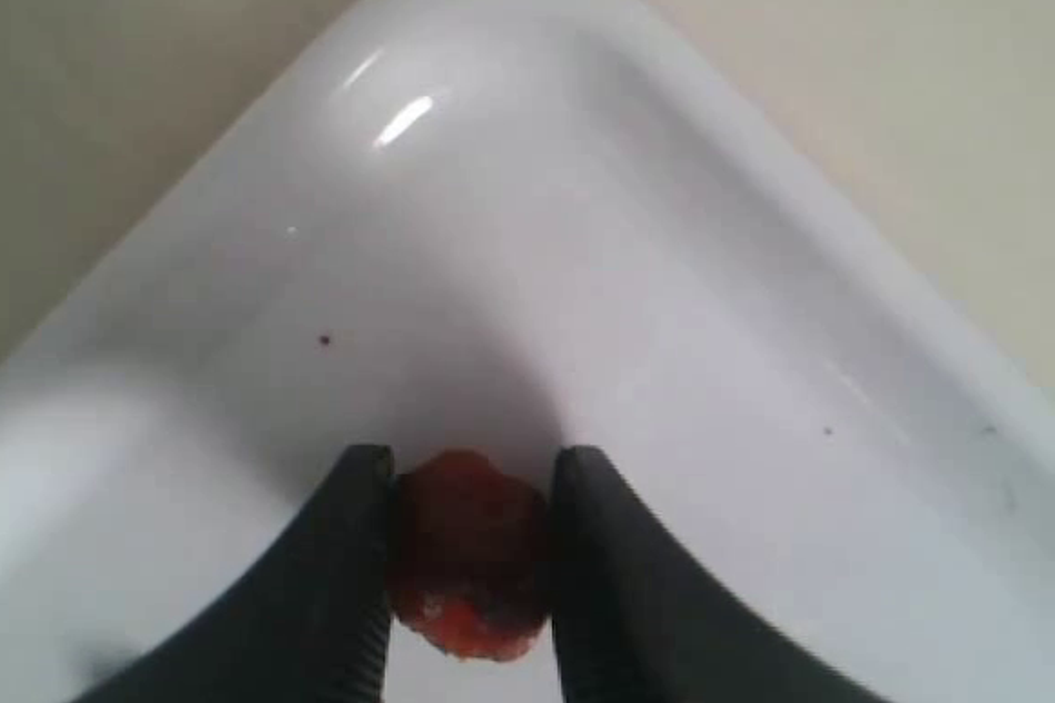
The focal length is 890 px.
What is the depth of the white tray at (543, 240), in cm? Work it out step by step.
Physical span ≈ 13.0 cm
Edge pixels: (22, 346), (992, 346)
Span in pixels = 992 - 22 = 970 px
Depth = focal length · physical span / span in pixels = 890 · 13.0 / 970 = 11.9 cm
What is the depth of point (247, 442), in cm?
13.0
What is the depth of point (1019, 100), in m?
0.119
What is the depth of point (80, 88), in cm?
13.0
